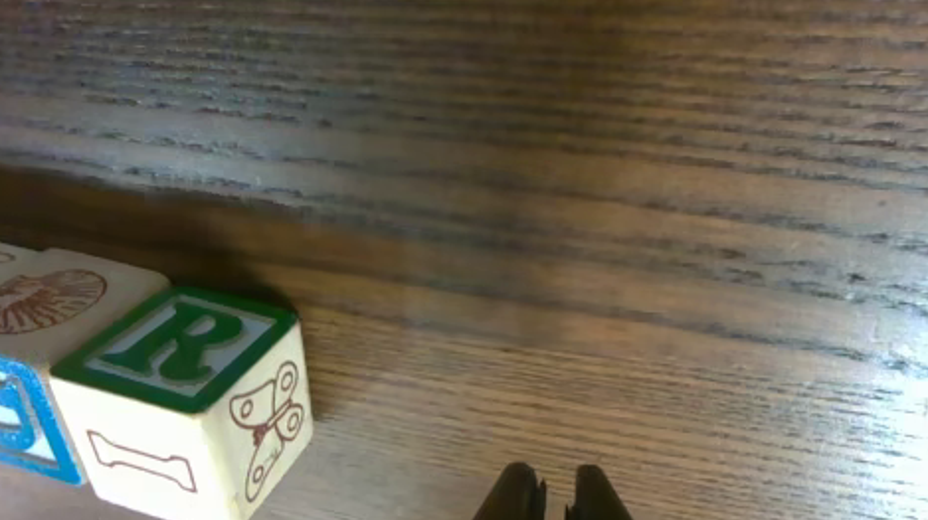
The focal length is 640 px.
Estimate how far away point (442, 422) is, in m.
0.129
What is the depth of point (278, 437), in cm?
12.1
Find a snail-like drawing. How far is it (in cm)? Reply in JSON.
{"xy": [30, 303], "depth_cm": 11.6}
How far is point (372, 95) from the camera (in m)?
0.098
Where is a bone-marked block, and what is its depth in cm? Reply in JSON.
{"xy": [181, 390], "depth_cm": 10.3}
